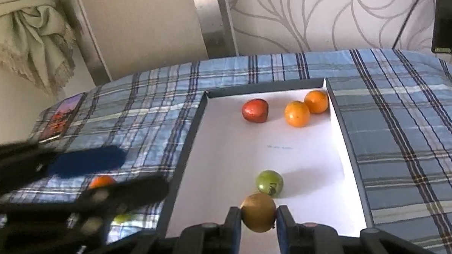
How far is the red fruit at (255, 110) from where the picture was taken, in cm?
35.9 cm.
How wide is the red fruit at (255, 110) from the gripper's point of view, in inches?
1.4 in.
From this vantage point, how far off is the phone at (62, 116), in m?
0.506 m.
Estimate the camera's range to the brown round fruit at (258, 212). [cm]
12.9 cm.
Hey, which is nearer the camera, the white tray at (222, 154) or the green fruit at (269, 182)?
The green fruit.
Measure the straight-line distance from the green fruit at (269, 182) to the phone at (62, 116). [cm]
51.1 cm.
